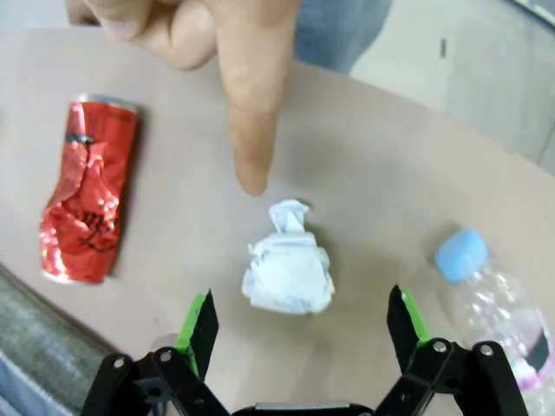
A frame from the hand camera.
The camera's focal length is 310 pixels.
How far from the camera would you say the crumpled white paper ball located at 288,278 is?
A: 4 in
B: 7 in
-> B
The point at 312,157 from the crushed red can located at 88,190, distance?
A: 3 in
B: 6 in
-> B
Need depth of the crushed red can located at 88,190 from the camera.
A: 22 in
B: 15 in
C: 10 in
D: 7 in
-> D
In this picture, how far from the camera is the point at 281,158?
A: 4 in
B: 15 in
C: 8 in
D: 2 in
-> C
how far away is the point at 312,157 from the camera in this shot
A: 17 in
B: 8 in
C: 5 in
D: 12 in
-> B
